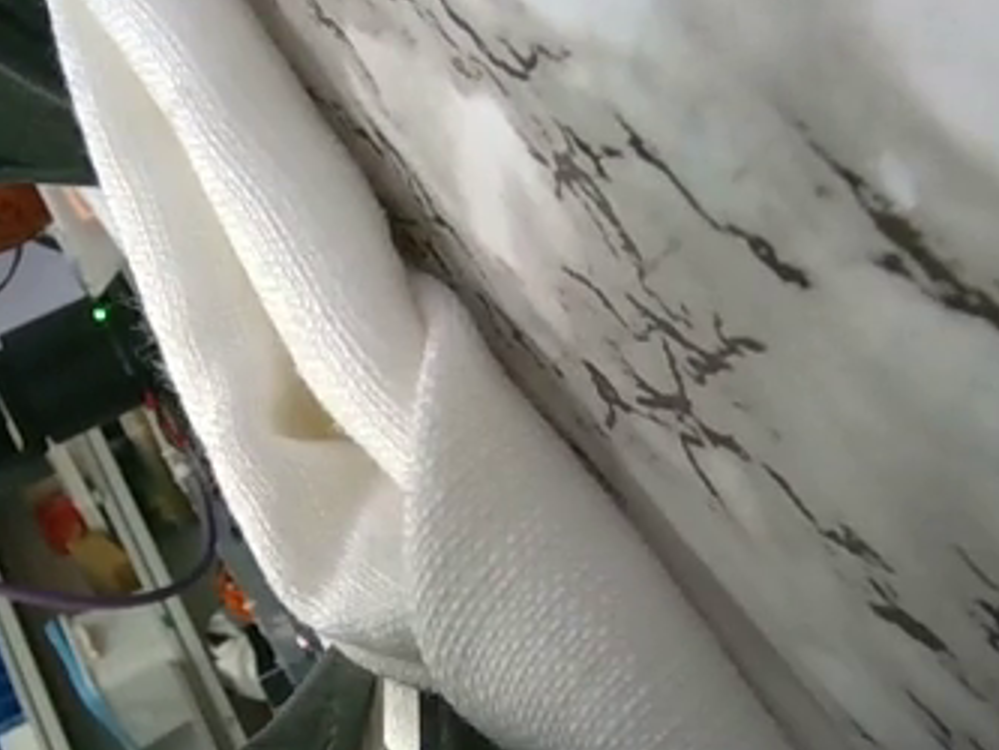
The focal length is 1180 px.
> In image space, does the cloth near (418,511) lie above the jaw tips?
Yes.
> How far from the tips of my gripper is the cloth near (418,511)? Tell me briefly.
Distance from the fingertips to the cloth near (418,511): 57 mm.
